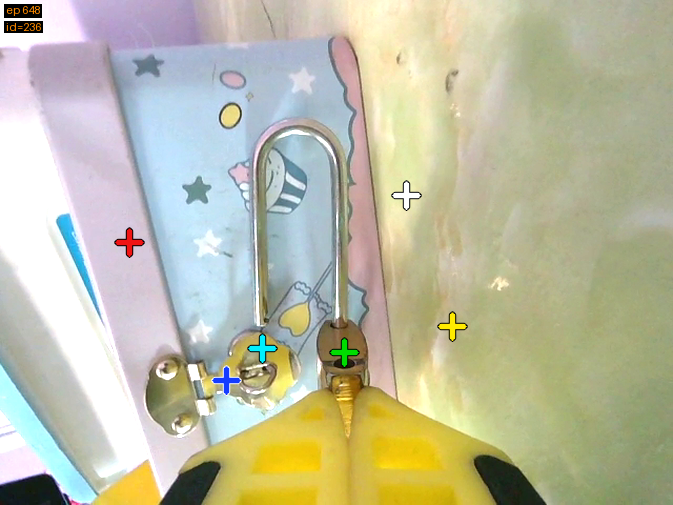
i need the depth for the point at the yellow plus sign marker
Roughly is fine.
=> About 4 in from the camera.
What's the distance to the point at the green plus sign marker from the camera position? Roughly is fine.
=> It's about 4 in away.
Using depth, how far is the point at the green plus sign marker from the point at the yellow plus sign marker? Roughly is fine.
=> Estimated: 1 in.
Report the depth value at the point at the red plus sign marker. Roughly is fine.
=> The camera is 4 in from the point at the red plus sign marker.
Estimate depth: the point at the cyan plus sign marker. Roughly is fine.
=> It's roughly 4 in from the lens.
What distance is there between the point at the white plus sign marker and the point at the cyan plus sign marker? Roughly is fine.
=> Roughly 2 in in a straight line.
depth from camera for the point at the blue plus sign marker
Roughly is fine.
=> Approximately 4 in.
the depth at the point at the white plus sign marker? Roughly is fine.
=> Around 4 in.
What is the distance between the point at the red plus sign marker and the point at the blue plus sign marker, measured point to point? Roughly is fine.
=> Somewhere around 2 in.
